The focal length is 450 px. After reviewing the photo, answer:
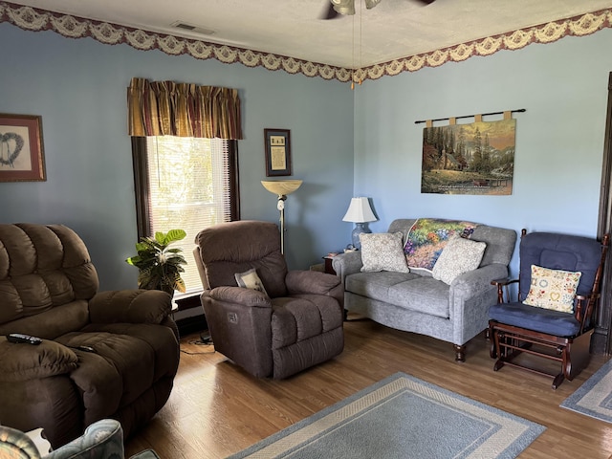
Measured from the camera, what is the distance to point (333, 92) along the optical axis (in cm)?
505

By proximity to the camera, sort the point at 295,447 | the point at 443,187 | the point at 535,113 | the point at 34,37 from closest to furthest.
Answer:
the point at 295,447 → the point at 34,37 → the point at 535,113 → the point at 443,187

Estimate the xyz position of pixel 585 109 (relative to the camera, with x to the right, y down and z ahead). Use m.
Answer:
(2.22, -0.95, 3.54)

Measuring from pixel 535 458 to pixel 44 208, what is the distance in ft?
11.6

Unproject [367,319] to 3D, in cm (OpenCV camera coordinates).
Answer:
(62, 91, 448)

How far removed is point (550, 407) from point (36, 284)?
129 inches

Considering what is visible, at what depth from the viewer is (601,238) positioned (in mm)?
3518

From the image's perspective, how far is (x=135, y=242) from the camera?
3.74 m

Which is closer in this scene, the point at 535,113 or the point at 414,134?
the point at 535,113

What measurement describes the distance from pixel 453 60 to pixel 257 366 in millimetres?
3355

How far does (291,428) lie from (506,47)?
3.58 metres

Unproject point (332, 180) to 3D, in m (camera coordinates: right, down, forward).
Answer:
(0.30, -0.57, 5.13)

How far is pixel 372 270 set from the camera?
169 inches

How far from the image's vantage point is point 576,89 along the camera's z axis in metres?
3.57

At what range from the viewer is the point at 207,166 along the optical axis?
4.16m

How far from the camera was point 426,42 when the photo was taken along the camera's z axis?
13.6 feet

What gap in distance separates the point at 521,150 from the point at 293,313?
2.49 metres

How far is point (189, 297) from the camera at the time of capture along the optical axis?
410cm

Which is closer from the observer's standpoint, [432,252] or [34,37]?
[34,37]

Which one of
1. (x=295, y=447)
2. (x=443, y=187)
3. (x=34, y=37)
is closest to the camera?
(x=295, y=447)

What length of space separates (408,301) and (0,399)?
2799mm

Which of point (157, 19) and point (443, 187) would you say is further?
point (443, 187)

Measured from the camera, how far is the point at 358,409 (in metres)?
2.79
